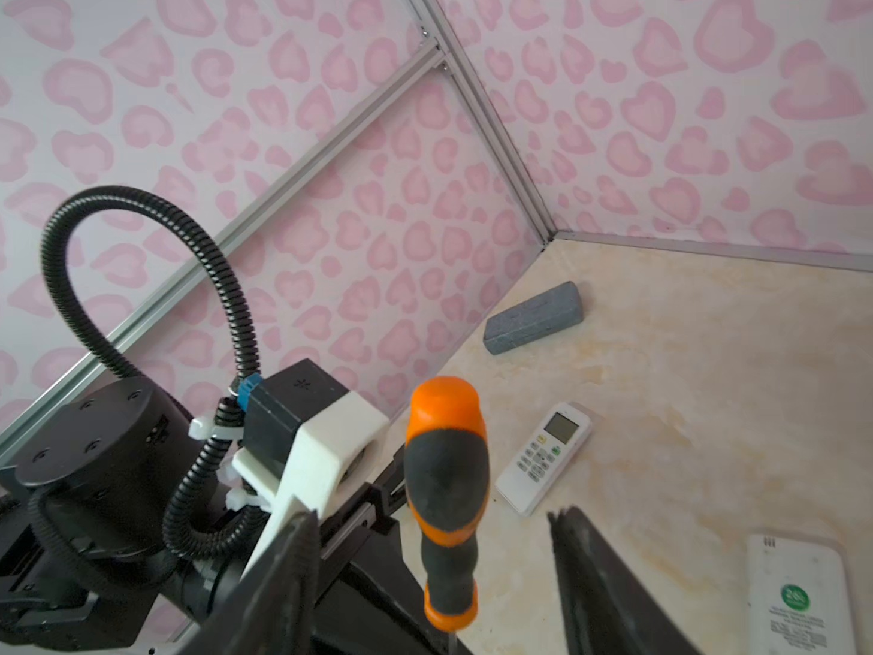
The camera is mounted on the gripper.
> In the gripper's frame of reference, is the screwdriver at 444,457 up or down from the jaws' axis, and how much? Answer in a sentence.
In end-effector coordinates, the vertical delta from the gripper's pointing axis to the screwdriver at 444,457 is 0.7 centimetres up.
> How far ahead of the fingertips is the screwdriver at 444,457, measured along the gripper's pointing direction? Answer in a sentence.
Looking down the gripper's axis, the fingertips are behind the screwdriver at 444,457 by 1.5 centimetres.
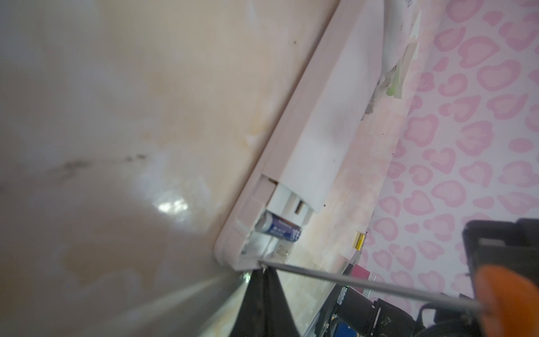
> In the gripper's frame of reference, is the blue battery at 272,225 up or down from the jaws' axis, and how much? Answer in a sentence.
In end-effector coordinates, the vertical delta from the gripper's pointing axis to the blue battery at 272,225 is 3.5 centimetres up.
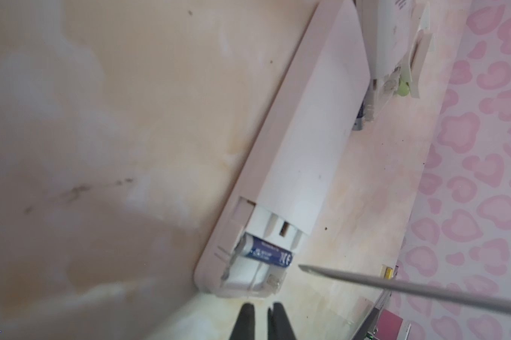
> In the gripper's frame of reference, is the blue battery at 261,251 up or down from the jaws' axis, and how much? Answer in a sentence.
In end-effector coordinates, the vertical delta from the gripper's pointing axis to the blue battery at 261,251 is 1.6 centimetres up.
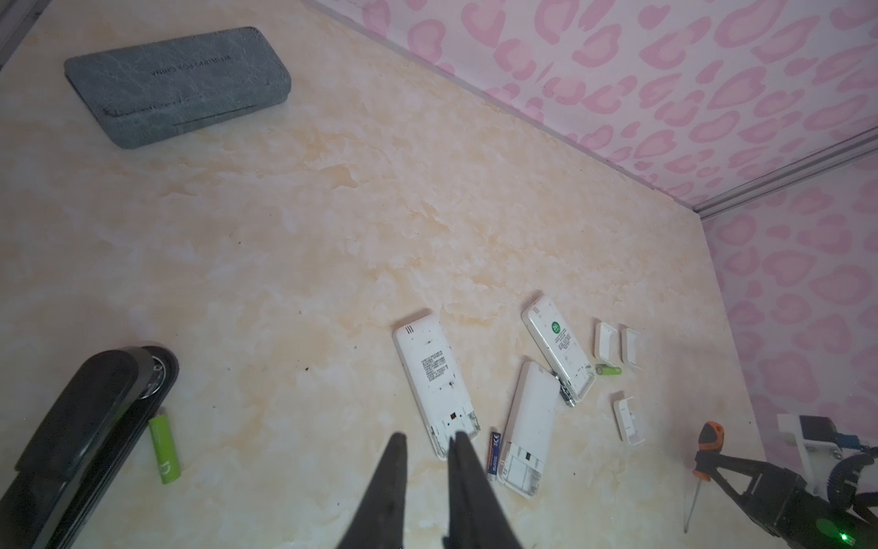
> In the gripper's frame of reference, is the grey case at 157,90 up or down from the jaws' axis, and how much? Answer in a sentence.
In end-effector coordinates, the vertical delta from the gripper's pointing axis to the grey case at 157,90 is 10.2 centimetres up.
